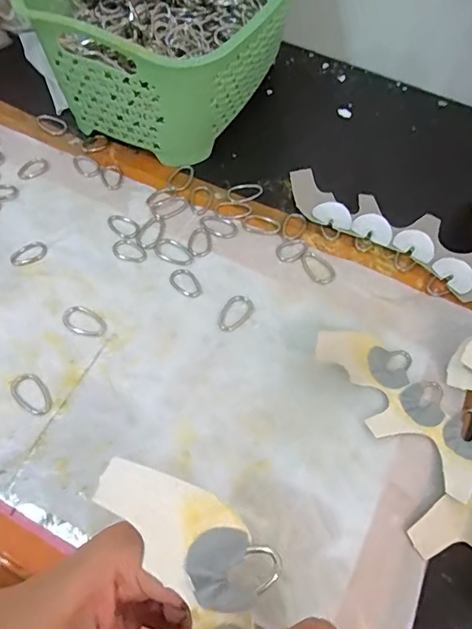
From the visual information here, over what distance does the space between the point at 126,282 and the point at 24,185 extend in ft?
0.477

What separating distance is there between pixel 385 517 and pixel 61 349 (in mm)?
253

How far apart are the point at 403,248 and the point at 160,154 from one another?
0.236 meters

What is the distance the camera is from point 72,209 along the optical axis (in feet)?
1.429

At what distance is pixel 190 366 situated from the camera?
37.0 centimetres

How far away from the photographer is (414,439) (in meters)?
0.344

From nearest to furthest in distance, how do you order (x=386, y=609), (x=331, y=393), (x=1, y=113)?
1. (x=386, y=609)
2. (x=331, y=393)
3. (x=1, y=113)

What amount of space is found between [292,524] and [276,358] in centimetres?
11.6

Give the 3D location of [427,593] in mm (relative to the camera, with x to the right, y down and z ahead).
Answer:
(117, 171, 305)

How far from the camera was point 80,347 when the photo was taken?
0.374 m

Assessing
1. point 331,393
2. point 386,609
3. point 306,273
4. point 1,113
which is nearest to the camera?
point 386,609

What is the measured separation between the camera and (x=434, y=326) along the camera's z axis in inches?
15.56

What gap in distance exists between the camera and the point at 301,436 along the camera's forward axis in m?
0.343

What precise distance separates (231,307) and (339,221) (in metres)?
0.132

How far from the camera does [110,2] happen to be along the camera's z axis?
1.546 ft

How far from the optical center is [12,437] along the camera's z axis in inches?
13.28

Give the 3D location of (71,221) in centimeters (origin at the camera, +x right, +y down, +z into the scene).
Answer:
(-14.1, -8.0, 42.8)

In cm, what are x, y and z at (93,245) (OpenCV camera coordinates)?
(-11.9, -5.7, 41.7)

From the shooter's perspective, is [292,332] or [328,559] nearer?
[328,559]

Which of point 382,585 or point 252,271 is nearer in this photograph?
point 382,585

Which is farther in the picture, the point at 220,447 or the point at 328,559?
the point at 220,447

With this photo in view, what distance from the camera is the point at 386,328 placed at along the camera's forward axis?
389 millimetres

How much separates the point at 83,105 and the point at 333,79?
0.276 m
